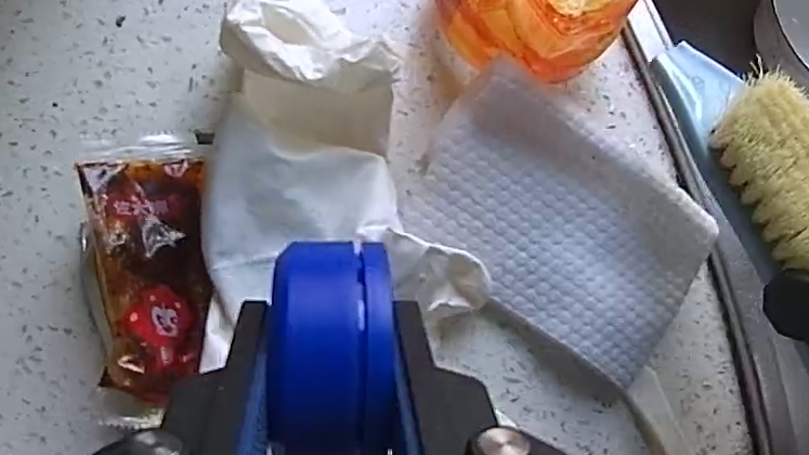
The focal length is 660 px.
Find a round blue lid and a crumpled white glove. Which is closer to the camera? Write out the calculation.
Round blue lid: at (321, 351), depth ~ 10.1 cm
Crumpled white glove: at (304, 134), depth ~ 16.7 cm
Depths: 10.1 < 16.7
Closer to the camera: round blue lid
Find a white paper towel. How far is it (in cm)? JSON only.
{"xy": [564, 243], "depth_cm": 18.2}
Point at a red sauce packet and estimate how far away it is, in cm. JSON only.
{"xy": [147, 254], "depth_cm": 16.4}
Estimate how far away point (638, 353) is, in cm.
17.7
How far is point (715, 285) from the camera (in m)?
0.197
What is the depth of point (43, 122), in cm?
18.5
